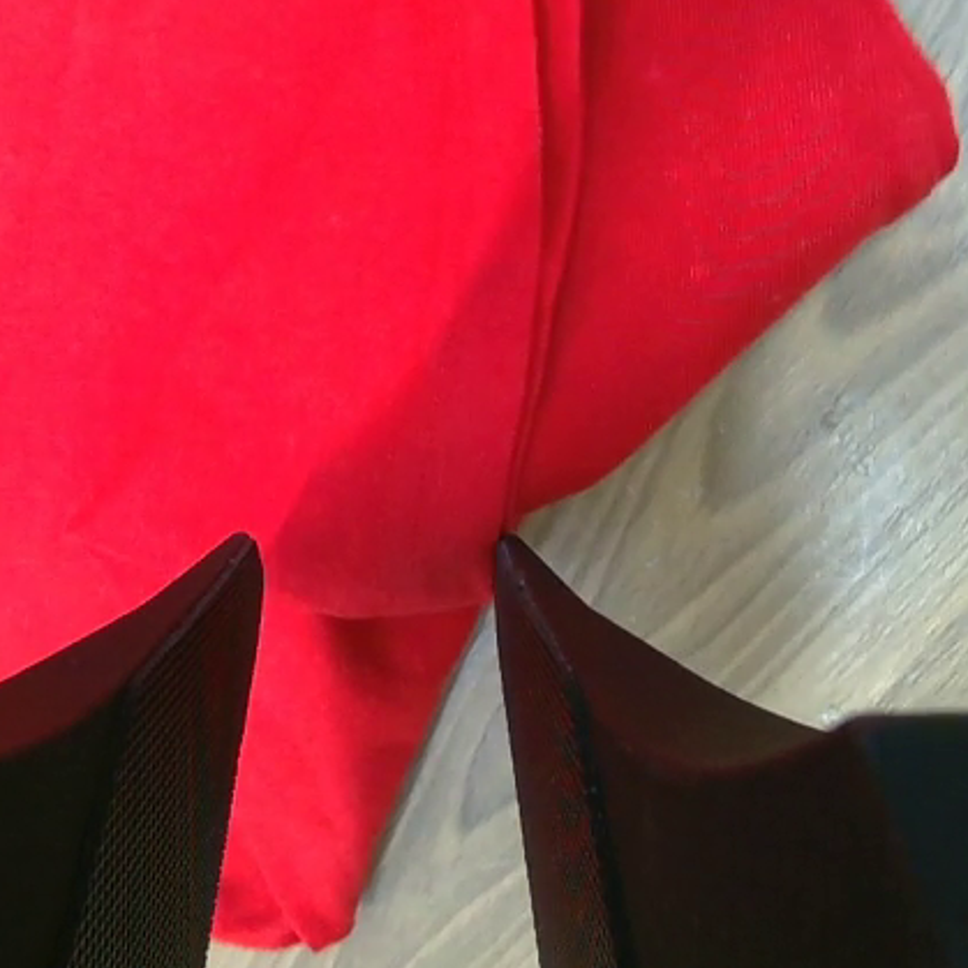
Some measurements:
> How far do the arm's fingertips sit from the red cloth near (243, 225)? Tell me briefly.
Estimated at 6.6 cm.
